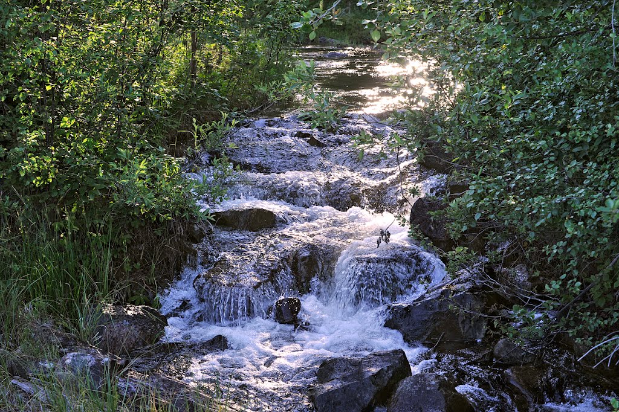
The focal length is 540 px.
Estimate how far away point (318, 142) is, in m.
10.16
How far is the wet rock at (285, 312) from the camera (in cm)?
613.3
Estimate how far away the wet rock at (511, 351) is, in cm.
482.0
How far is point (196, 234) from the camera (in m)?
6.75
